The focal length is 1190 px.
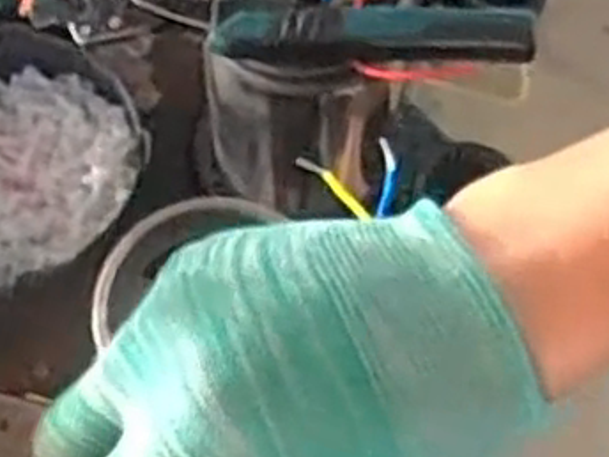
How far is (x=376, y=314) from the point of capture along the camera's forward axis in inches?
11.46

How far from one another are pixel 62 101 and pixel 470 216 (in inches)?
14.48

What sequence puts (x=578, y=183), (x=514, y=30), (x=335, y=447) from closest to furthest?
(x=335, y=447) → (x=578, y=183) → (x=514, y=30)

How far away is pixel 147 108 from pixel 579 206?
39.1cm

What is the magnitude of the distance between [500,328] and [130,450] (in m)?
0.095

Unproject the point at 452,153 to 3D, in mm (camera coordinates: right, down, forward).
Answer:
(78, -41, 645)

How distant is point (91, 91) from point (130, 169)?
0.187 ft

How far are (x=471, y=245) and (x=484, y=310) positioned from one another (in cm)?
2.1

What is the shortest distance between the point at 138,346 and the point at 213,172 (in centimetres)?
31.1

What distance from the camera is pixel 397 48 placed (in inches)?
17.94

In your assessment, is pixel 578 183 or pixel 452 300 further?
pixel 578 183

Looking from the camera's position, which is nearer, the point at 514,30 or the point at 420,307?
the point at 420,307

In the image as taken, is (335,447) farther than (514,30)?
No

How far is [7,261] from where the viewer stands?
609 mm

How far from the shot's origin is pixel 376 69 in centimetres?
46.3

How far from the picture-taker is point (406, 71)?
462 mm

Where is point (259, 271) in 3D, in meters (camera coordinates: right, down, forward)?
(-0.012, 0.011, 0.301)

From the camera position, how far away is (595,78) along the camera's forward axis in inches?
65.16

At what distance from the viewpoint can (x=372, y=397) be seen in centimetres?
28.5

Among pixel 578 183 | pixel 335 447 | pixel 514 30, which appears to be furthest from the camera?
pixel 514 30

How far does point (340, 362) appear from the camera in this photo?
0.284 m

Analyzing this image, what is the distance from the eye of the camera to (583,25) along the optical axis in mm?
1672

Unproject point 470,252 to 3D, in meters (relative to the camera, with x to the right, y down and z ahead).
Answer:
(0.042, 0.006, 0.309)
